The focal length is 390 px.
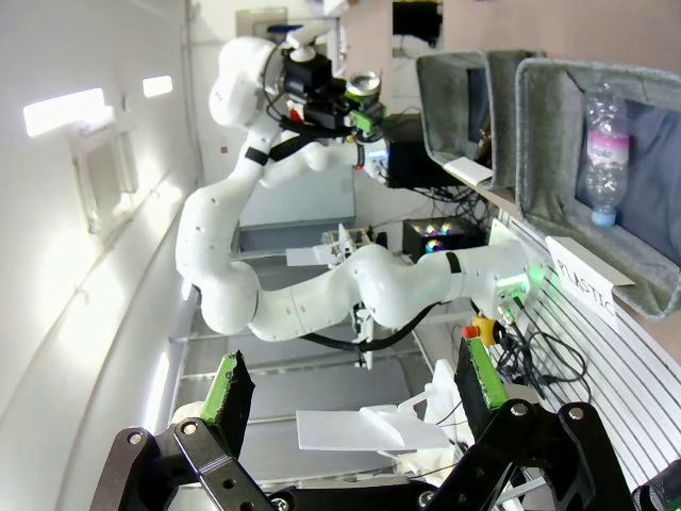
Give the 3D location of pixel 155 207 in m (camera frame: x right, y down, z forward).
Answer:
(-1.764, -0.534, 3.383)

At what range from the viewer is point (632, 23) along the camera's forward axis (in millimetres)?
293

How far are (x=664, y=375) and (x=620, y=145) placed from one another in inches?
14.72

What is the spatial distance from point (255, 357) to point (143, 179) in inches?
79.64

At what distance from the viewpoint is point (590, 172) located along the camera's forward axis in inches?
15.42

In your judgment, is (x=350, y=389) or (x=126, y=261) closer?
(x=126, y=261)

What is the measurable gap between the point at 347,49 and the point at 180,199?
109.31 inches

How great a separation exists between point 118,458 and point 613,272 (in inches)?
18.23

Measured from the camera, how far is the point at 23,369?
1.31 meters

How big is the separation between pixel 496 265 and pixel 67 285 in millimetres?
2137

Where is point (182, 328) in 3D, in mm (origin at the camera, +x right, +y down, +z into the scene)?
(-1620, 667, 3701)

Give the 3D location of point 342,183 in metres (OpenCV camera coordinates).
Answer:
(0.015, -1.106, 5.321)

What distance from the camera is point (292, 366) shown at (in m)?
3.67

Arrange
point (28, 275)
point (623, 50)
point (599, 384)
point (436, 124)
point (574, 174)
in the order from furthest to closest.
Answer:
point (28, 275) > point (436, 124) > point (599, 384) > point (574, 174) > point (623, 50)

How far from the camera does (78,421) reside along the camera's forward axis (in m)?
1.63

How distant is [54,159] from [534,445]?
8.110ft

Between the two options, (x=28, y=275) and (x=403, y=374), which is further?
(x=403, y=374)

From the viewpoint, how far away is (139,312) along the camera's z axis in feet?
9.03

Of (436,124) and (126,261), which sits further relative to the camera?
(126,261)

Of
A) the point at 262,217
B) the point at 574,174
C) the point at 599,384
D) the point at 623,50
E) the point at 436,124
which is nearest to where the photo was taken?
the point at 623,50

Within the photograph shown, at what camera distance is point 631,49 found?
0.31 metres

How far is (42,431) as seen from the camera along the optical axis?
131.1 cm

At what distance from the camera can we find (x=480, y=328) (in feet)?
3.19
